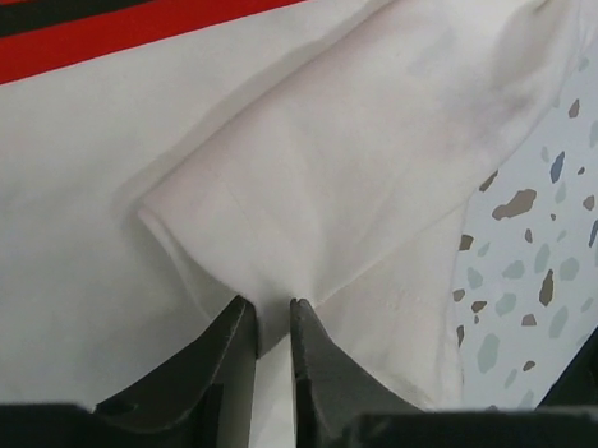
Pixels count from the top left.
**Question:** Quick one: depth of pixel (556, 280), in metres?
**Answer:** 0.267 metres.

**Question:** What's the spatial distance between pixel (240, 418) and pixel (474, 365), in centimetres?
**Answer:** 17.5 centimetres.

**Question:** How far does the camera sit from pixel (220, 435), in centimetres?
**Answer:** 7.7 centimetres.

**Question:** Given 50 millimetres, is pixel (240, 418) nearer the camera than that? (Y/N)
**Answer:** N.

